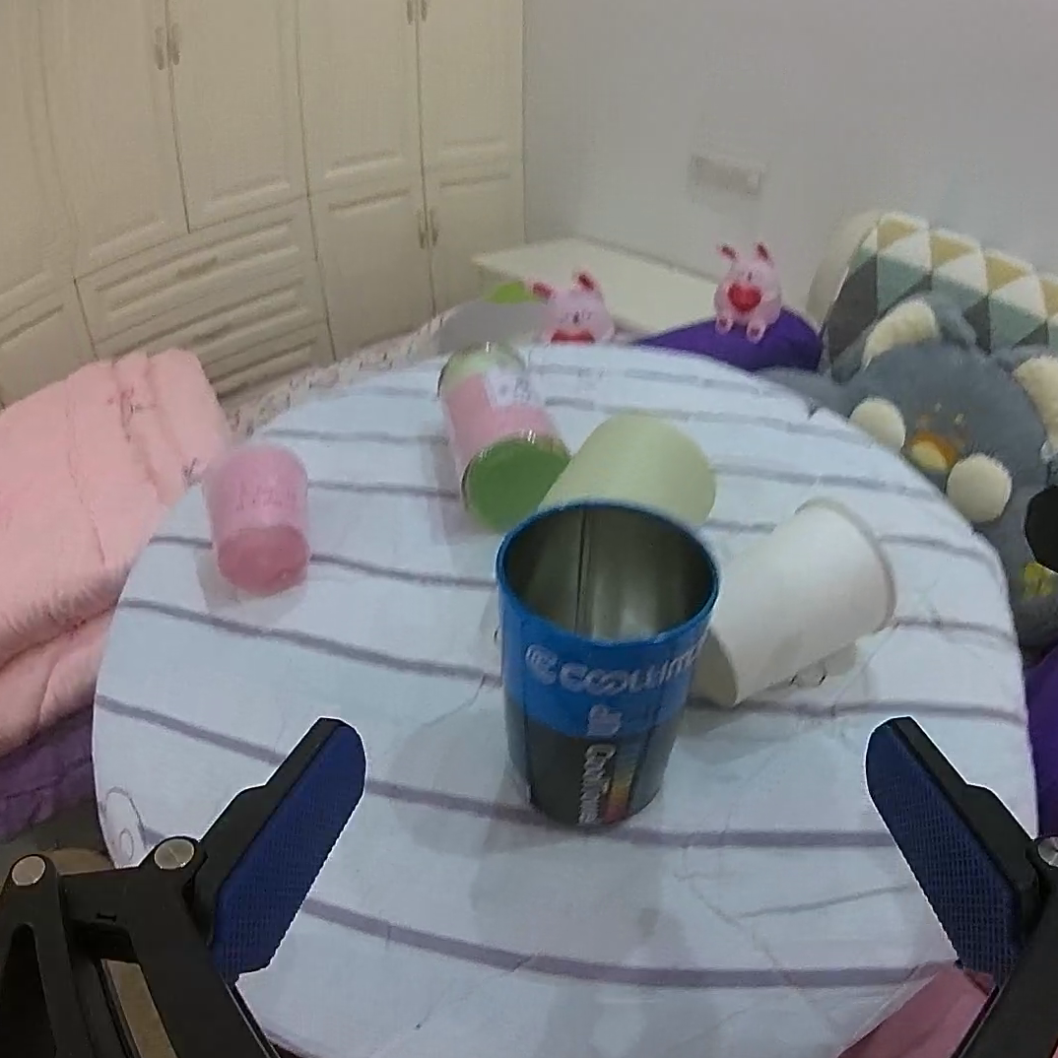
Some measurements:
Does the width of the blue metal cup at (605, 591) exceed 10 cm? No
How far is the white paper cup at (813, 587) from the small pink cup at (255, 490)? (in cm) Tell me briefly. Looks like 28.2 cm.
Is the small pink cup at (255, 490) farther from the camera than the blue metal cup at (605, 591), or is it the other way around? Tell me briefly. The farther one is the small pink cup.
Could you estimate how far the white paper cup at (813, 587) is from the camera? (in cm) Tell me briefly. The camera is 24.2 cm from the white paper cup at (813, 587).
